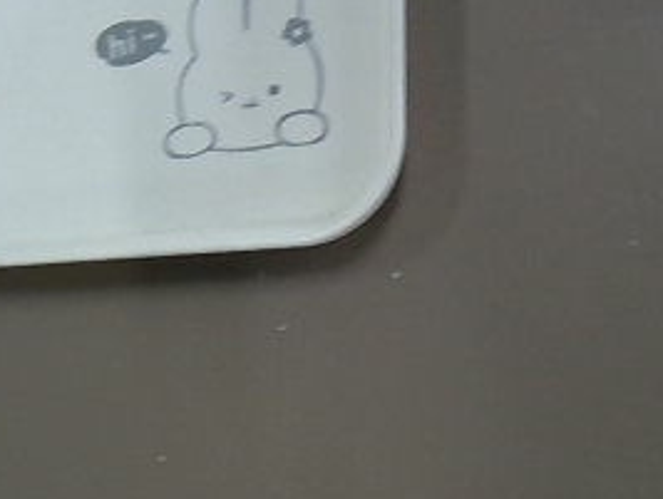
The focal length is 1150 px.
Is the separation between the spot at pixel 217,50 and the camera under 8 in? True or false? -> False.
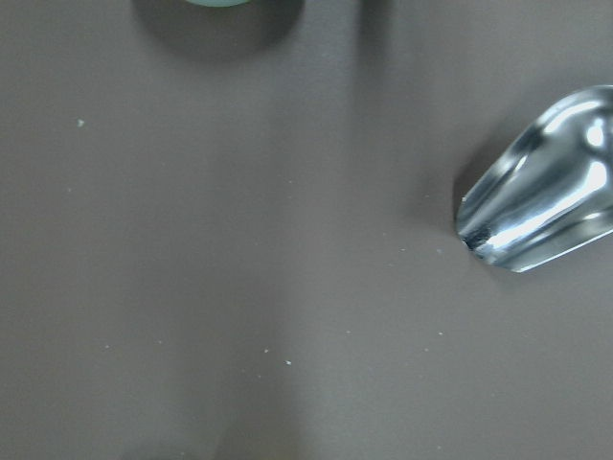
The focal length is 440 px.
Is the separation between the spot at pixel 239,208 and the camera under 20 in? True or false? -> True.
